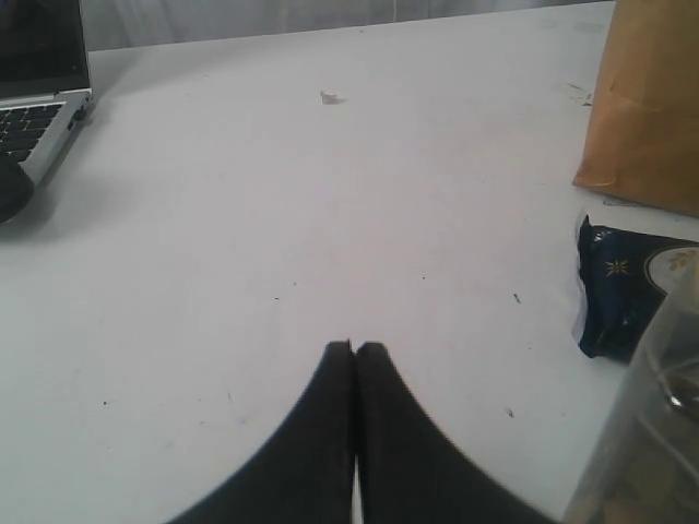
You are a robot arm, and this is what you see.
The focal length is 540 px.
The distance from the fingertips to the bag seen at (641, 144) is 29.4cm.
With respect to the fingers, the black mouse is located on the left.
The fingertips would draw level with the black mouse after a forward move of 28.1cm.
